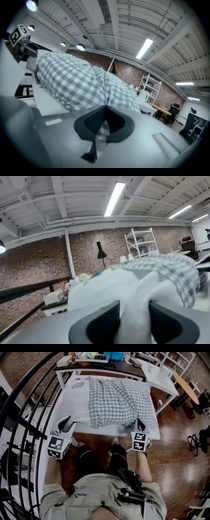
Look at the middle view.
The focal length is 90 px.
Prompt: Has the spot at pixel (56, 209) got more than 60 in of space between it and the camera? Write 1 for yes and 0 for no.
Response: 1

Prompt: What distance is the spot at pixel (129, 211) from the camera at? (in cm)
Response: 326.4

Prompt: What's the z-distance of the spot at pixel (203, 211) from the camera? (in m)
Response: 2.588

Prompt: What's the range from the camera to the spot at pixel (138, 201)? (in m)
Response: 2.710

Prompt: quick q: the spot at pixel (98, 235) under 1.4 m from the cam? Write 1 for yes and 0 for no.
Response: 0

